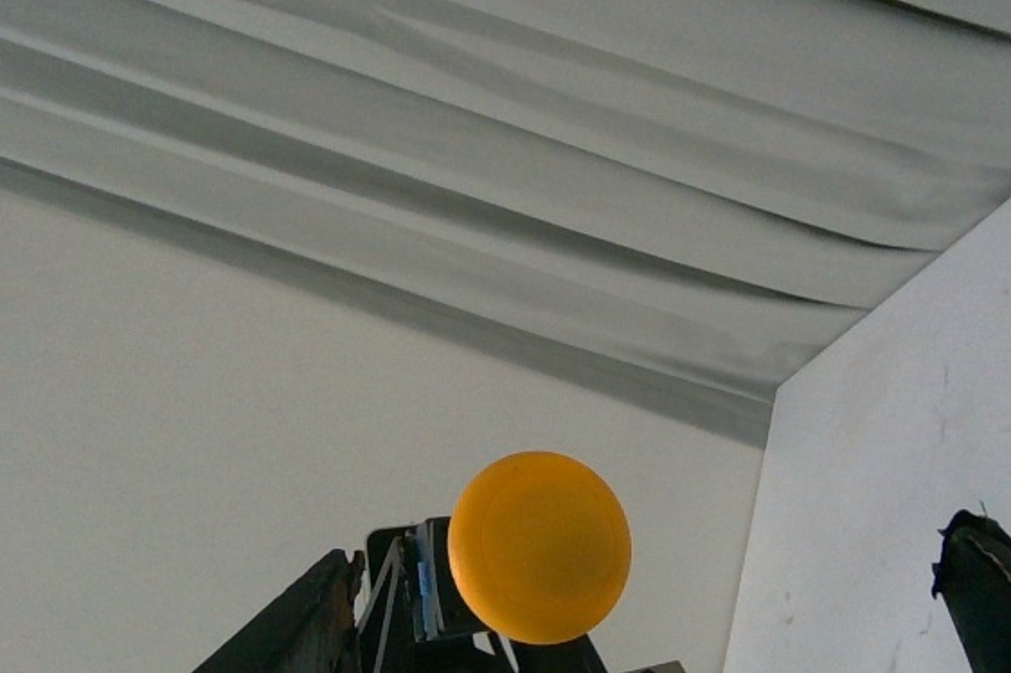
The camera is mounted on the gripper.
The true width of the yellow cap seen at (536, 535) is 3.7 centimetres.
